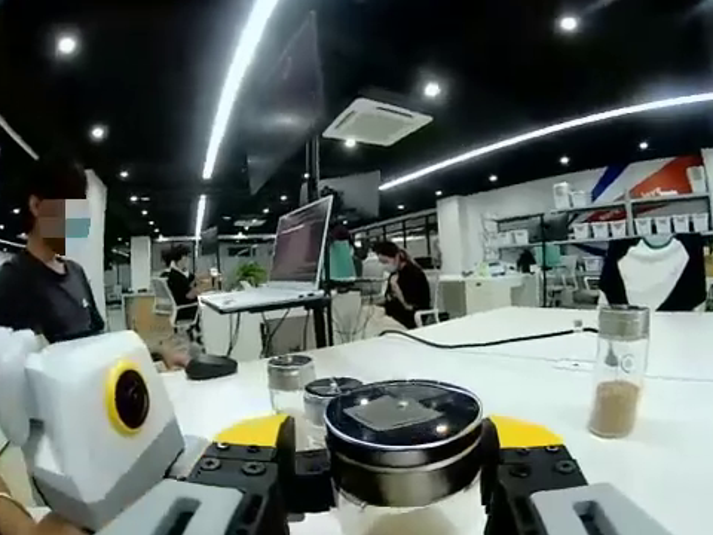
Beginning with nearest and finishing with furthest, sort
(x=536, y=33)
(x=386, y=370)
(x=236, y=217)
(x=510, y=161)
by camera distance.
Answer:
(x=386, y=370)
(x=536, y=33)
(x=510, y=161)
(x=236, y=217)

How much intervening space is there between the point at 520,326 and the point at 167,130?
410.0 centimetres

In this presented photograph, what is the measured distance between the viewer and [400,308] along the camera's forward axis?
2.364 metres

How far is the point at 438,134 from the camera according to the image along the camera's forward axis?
3.954m

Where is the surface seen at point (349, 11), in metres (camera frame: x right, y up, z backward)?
(-0.108, 1.925, -1.773)

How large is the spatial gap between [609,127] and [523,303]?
9.920ft

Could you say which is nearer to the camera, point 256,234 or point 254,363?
point 254,363

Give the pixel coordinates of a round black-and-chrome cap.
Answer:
(403,428)

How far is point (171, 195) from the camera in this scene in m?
5.122

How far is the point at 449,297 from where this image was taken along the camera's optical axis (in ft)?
12.529

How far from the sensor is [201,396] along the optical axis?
396 millimetres

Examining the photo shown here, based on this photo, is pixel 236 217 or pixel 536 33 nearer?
pixel 536 33

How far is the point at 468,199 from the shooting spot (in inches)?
227.53

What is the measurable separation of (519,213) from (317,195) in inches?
207.74

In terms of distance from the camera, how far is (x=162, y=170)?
4.157 m

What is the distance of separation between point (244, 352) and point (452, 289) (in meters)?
2.677

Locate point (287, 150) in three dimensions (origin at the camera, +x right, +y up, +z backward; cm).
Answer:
(-19.2, 31.6, -80.0)

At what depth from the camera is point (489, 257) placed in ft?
18.321
